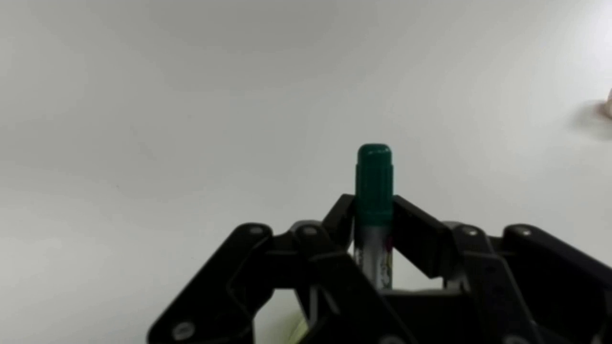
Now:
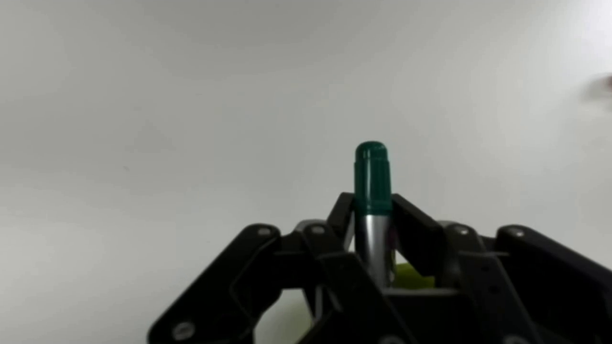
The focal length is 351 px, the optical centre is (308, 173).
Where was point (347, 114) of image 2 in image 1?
[346, 123]
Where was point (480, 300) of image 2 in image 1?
on the gripper
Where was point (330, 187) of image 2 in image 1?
[328, 192]
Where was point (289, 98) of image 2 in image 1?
[292, 105]
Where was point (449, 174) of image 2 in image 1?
[443, 184]
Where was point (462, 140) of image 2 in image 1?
[459, 151]
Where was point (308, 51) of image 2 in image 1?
[312, 60]
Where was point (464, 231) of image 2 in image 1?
on the gripper
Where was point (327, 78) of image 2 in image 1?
[329, 87]
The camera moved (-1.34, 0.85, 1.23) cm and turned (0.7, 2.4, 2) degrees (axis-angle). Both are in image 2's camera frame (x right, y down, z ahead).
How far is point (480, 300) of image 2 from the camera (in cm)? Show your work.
In image 1: it moves with the camera, so can't triangulate
Estimated depth ≈ 8.3 cm
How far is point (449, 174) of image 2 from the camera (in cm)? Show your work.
In image 1: (443, 184)
Lens distortion: small
Corrected for the turn = (443, 184) rotated by (-0.7, -2.4, -2) degrees = (427, 184)
Parallax in x = 427 − 449 = -22 px
Pixels from centre = 427 − 308 = 119 px
Depth = (focal length × move right − pixels from centre × move ahead) ÷ parallax = (351 × (-1.34) − 119 × 1.23) ÷ (-22) = (-470.34 − 146.37) ÷ (-22) = -616.71 ÷ (-22) = 28.0 cm
